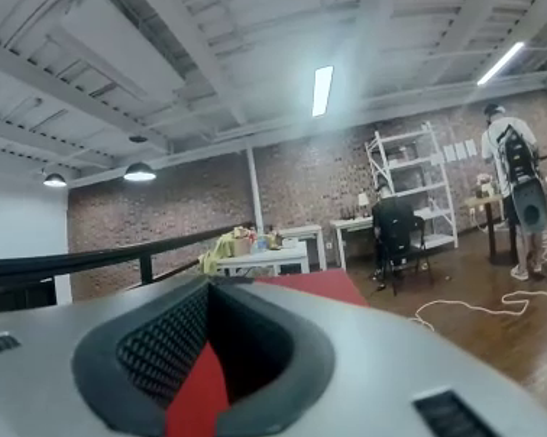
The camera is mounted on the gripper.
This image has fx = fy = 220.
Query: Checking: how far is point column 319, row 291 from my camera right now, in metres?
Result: about 0.82 m
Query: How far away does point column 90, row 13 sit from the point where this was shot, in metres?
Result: about 0.70 m
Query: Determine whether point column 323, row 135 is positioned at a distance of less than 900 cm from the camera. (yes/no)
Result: yes
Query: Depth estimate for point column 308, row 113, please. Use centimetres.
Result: about 348 cm
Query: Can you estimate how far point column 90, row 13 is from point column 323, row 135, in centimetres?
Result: about 367 cm
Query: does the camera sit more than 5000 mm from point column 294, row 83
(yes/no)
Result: no
